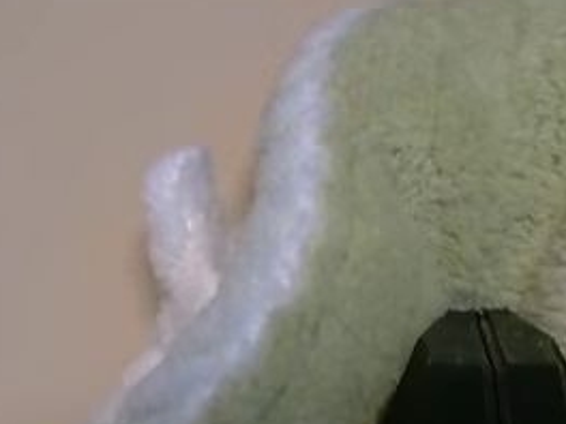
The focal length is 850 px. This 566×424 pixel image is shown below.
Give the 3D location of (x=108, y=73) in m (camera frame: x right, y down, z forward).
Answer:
(-0.032, -0.026, 0.166)

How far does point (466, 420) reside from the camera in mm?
124

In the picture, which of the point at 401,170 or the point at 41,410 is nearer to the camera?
the point at 41,410

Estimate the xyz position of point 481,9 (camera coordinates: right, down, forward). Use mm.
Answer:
(43, -44, 183)

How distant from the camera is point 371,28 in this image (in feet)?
0.596

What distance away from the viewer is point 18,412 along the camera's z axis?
12.2 cm

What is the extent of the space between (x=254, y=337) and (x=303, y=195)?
30 millimetres

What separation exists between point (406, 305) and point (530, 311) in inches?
0.91

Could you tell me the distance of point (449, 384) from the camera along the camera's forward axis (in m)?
0.132

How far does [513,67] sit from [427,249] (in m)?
0.046

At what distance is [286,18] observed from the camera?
17.1 centimetres

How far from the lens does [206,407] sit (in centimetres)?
14.3

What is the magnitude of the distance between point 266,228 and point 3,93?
0.178 feet

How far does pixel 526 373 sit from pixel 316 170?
5.8 cm

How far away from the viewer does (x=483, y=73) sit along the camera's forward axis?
0.175 metres

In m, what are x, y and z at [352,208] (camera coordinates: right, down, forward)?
(0.013, 0.000, 0.161)

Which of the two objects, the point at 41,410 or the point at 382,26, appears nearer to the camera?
the point at 41,410

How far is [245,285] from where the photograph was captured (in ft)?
0.508

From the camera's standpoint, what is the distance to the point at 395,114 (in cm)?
17.2
